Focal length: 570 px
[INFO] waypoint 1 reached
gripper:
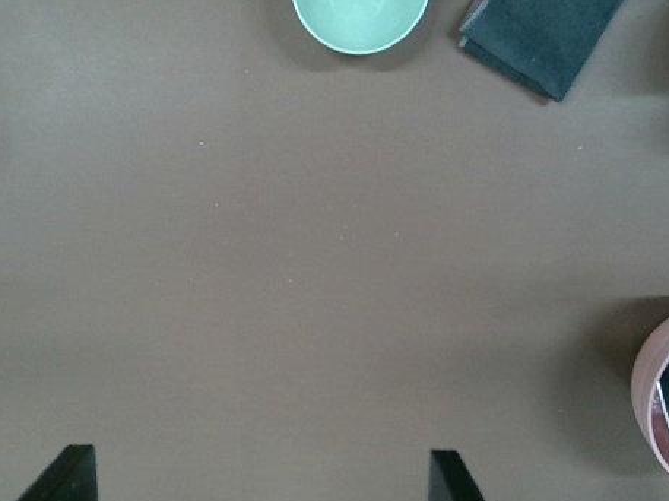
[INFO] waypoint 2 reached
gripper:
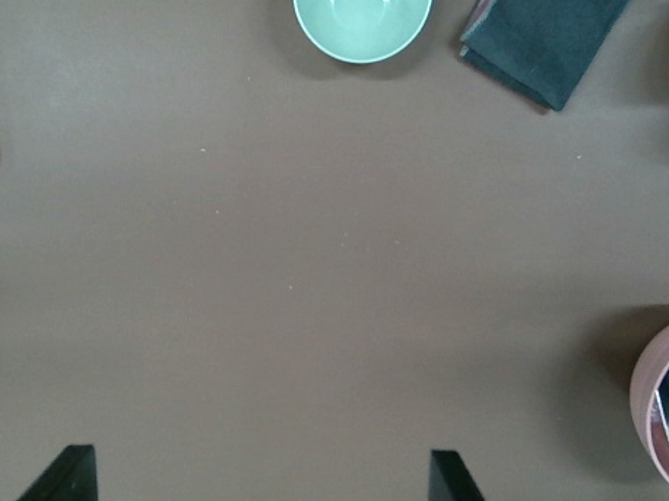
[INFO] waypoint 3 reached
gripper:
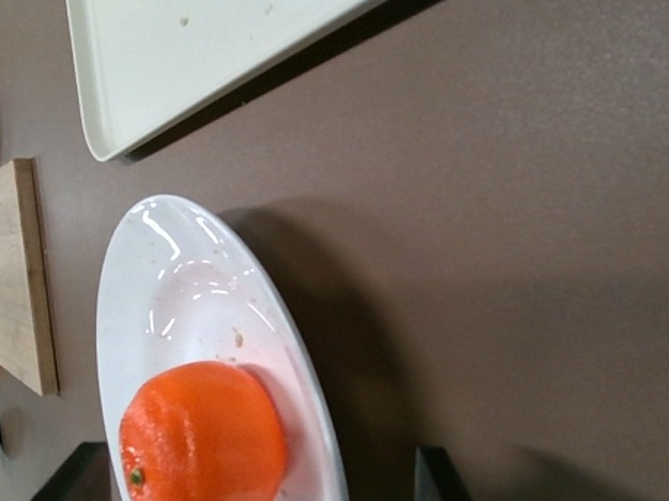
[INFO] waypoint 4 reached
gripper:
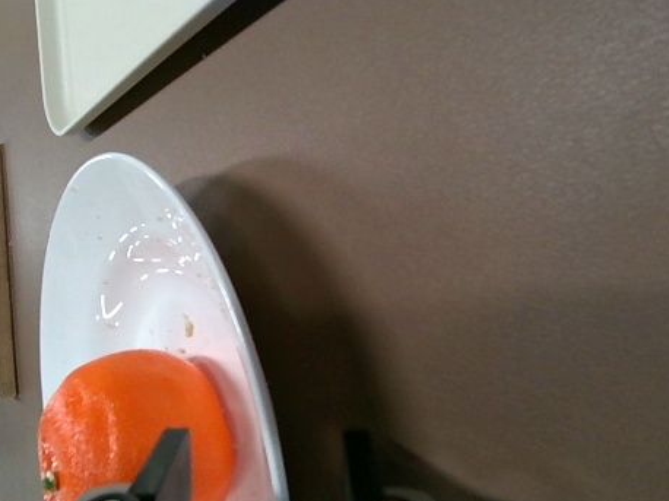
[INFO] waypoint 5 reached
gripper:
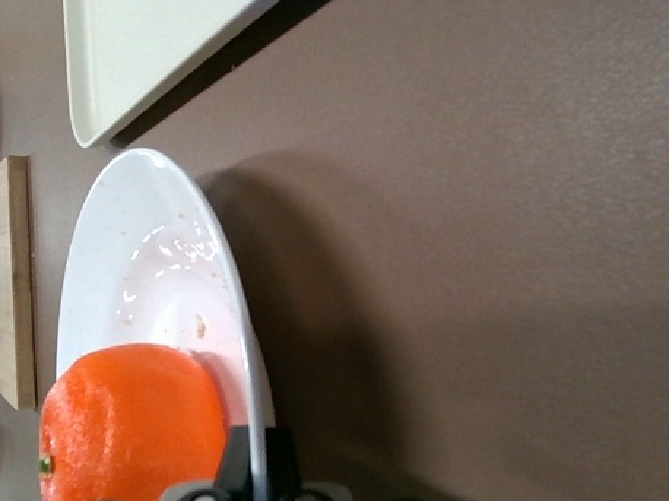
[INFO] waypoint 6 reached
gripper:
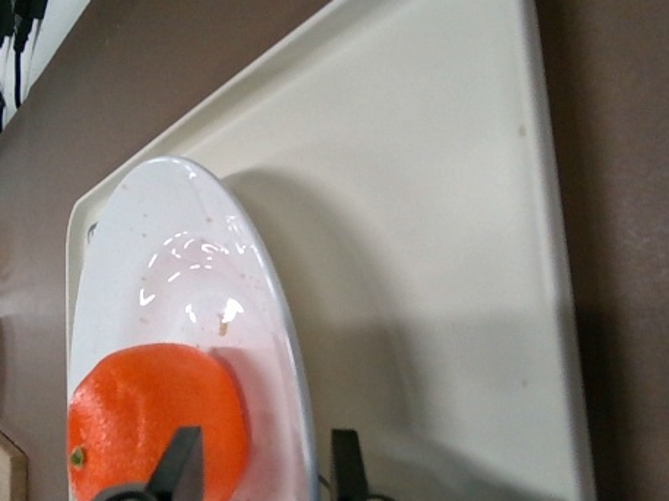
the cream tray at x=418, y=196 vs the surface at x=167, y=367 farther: The surface at x=167, y=367
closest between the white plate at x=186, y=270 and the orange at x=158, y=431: The orange
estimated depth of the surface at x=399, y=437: 17.2 cm
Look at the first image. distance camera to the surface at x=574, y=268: 58.7 cm
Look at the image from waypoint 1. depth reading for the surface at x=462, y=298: 59.1 cm
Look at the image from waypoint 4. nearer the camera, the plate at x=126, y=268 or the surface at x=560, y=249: The surface at x=560, y=249
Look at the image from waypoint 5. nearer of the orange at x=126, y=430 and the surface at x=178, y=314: The orange at x=126, y=430
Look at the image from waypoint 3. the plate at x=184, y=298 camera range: 28.3 cm
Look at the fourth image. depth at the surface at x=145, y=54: 22.8 cm
